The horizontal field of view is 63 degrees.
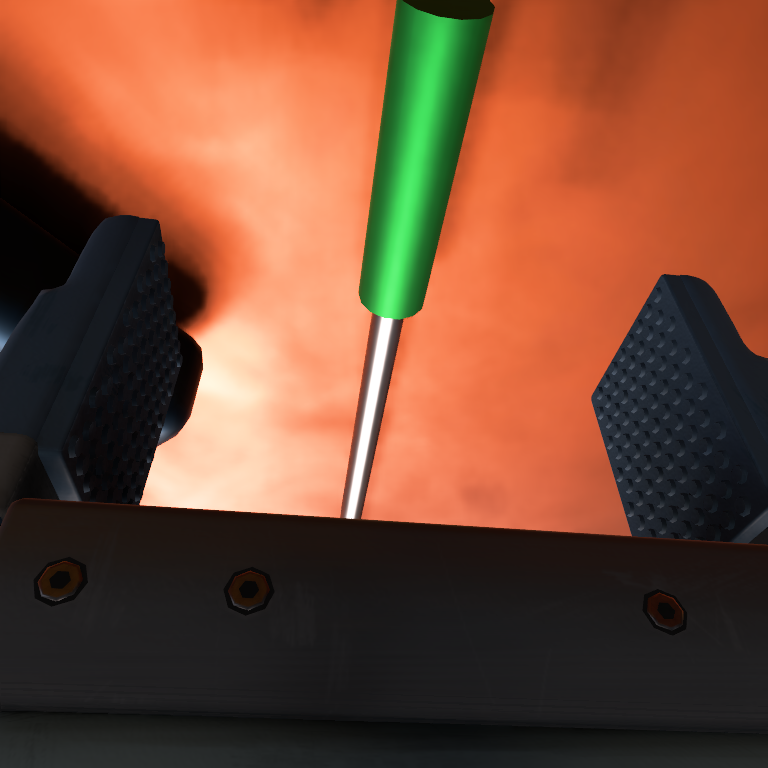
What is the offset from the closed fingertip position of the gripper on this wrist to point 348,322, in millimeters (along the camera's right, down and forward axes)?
(-16, -7, 77)

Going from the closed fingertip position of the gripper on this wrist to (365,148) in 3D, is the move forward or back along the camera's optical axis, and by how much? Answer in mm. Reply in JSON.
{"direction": "forward", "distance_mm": 31}

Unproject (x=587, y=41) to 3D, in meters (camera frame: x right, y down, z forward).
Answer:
(0.047, -0.079, 0.143)

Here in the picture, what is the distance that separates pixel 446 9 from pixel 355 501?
0.20 m

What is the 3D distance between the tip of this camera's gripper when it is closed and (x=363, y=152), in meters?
0.06

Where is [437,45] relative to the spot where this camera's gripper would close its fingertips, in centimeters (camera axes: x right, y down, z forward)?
(0.6, -5.4, -0.8)

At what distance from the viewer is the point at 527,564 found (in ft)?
0.22

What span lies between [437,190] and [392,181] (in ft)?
0.04

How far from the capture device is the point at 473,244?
18.4 cm

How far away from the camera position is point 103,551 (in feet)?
0.20

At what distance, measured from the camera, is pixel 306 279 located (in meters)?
0.19

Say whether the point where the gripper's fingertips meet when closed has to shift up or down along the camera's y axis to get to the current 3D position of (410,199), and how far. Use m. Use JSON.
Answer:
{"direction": "up", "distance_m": 0.031}

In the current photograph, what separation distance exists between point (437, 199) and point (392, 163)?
0.01 metres

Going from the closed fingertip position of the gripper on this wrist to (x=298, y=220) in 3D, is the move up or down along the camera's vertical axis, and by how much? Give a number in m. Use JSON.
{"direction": "up", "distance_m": 0.033}

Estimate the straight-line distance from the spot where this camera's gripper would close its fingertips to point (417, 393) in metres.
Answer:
0.10

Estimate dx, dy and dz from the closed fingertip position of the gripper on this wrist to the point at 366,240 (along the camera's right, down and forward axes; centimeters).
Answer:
(-0.9, -2.6, 3.9)

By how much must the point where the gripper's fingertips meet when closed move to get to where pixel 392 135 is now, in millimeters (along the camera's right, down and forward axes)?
(-3, -43, 10)

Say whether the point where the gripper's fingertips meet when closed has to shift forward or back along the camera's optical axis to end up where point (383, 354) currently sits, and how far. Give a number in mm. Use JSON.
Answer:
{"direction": "forward", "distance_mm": 68}

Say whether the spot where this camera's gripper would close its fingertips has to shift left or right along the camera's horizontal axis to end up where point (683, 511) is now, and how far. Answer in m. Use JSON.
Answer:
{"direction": "right", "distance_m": 0.047}

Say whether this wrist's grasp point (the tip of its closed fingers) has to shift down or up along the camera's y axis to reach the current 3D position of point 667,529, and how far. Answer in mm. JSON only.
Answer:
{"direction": "down", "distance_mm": 40}
